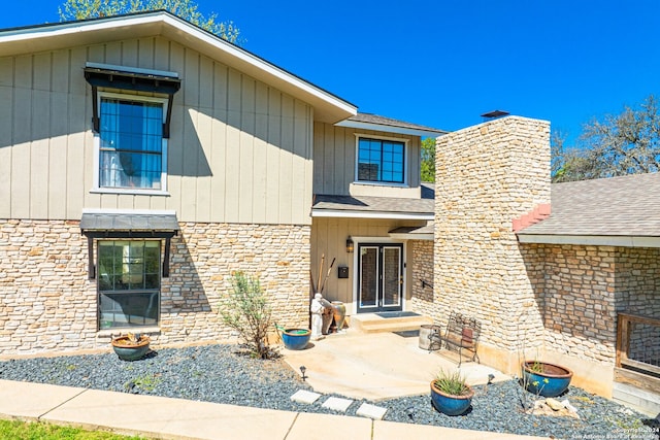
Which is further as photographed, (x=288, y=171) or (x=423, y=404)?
(x=288, y=171)

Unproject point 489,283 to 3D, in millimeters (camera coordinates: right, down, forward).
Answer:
(3518, 1412, 9133)

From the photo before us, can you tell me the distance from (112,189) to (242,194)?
9.36 feet

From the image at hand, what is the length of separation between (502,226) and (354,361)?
437 centimetres

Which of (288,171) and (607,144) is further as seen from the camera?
(607,144)

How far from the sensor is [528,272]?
877 cm

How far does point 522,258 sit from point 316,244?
5643mm

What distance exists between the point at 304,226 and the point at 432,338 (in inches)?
166

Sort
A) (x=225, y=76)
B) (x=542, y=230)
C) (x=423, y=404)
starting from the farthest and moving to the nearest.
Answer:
1. (x=225, y=76)
2. (x=542, y=230)
3. (x=423, y=404)

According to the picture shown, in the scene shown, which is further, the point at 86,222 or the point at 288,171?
the point at 288,171

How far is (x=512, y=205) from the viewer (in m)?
8.76

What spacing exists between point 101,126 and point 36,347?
16.2 feet

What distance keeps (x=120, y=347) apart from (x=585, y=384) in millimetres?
9243

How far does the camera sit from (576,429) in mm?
6238

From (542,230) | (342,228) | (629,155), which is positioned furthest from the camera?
(629,155)

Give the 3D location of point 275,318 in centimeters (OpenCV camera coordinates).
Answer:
(-138, 252, 1052)

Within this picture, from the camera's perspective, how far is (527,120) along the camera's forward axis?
889 cm

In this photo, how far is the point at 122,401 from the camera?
6.50 m

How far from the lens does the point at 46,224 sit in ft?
28.7

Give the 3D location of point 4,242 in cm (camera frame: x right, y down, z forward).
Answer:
(-670, 47, 852)

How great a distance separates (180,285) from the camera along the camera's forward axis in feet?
31.7

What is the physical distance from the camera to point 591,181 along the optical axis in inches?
443

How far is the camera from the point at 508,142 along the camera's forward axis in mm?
8828
